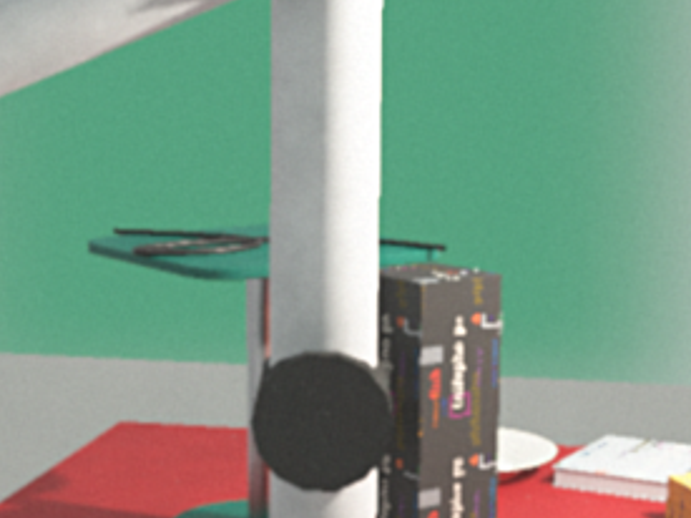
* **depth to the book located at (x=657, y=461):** 58.3 in
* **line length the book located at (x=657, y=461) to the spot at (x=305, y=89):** 22.4 in
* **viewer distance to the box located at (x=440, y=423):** 46.2 in
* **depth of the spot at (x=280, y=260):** 42.8 in
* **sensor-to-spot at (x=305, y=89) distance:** 41.9 in
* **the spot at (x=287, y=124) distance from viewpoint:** 42.3 in
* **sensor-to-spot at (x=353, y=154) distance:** 42.2 in
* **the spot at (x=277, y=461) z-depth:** 42.4 in
